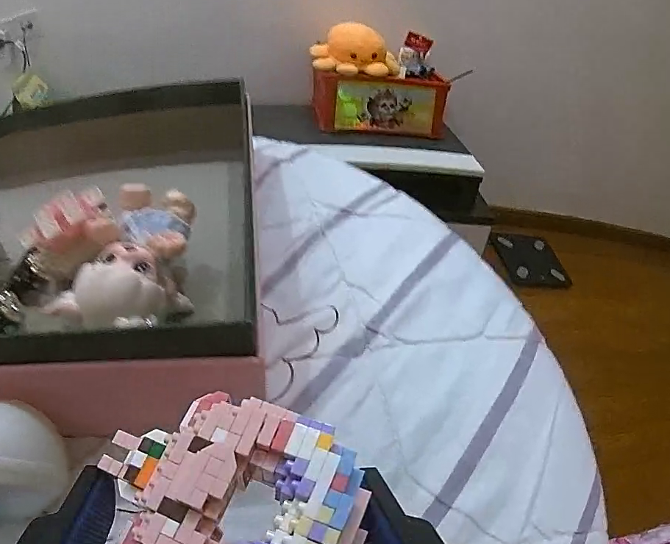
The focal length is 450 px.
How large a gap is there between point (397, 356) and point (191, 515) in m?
0.12

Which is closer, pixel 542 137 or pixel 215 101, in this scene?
pixel 215 101

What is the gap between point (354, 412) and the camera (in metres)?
0.17

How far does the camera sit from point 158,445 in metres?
0.09

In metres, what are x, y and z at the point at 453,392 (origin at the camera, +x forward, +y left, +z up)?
(0.180, -0.051, -0.047)

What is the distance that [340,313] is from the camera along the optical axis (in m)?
0.20

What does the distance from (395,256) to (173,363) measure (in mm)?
145

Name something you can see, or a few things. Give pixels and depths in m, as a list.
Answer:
- brick toy (237, 520): 0.130 m

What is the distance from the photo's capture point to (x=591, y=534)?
138 mm

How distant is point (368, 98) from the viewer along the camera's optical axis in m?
1.06

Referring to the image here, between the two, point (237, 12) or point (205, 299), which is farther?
point (237, 12)

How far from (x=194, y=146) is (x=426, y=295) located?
195mm

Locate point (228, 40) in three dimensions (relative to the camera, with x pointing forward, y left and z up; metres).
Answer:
(1.101, 0.246, 0.641)

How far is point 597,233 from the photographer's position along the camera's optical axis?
1.71m

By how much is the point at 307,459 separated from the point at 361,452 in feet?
0.23

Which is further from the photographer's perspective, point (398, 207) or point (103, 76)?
point (103, 76)

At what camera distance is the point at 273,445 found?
9.3 centimetres

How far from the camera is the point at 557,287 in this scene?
1405 mm
